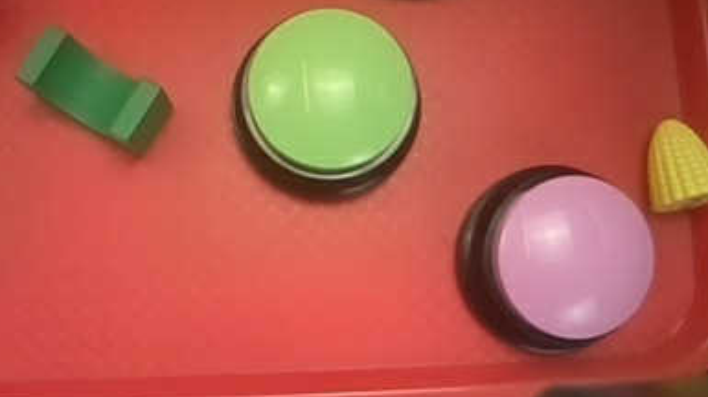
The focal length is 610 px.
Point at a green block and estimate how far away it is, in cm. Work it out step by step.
Location: (96, 87)
Edge pixels: (30, 54), (160, 129)
Size in pixels = sqrt((160 - 30)^2 + (129 - 54)^2) = 150 px
Real size ≈ 6.4 cm
Depth = focal length * real size / size in pixels = 610 * 6.4 / 150 = 26.0 cm
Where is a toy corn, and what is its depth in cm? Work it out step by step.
Location: (688, 166)
Edge pixels: (676, 121), (693, 207)
Size in pixels = sqrt((693 - 676)^2 + (207 - 121)^2) = 88 px
Real size ≈ 4.2 cm
Depth = focal length * real size / size in pixels = 610 * 4.2 / 88 = 29.1 cm
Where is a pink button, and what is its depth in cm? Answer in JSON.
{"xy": [572, 258], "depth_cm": 24.9}
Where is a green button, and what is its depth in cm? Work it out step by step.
Location: (330, 98)
Edge pixels: (271, 30), (387, 165)
Size in pixels = sqrt((387 - 271)^2 + (165 - 30)^2) = 178 px
Real size ≈ 7.9 cm
Depth = focal length * real size / size in pixels = 610 * 7.9 / 178 = 27.1 cm
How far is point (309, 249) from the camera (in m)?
0.29
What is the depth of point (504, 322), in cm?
26.8
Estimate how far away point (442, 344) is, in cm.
28.6
